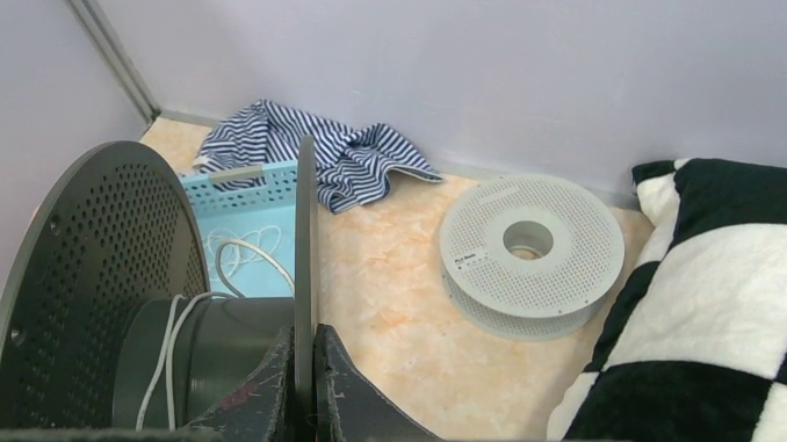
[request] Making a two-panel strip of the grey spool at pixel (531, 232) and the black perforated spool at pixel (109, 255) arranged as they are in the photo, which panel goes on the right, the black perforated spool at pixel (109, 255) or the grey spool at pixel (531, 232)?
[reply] the grey spool
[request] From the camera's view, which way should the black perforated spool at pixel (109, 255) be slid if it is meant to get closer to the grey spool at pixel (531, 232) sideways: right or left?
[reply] right
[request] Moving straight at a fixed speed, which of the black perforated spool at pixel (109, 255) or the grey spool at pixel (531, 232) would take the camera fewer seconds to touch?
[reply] the black perforated spool
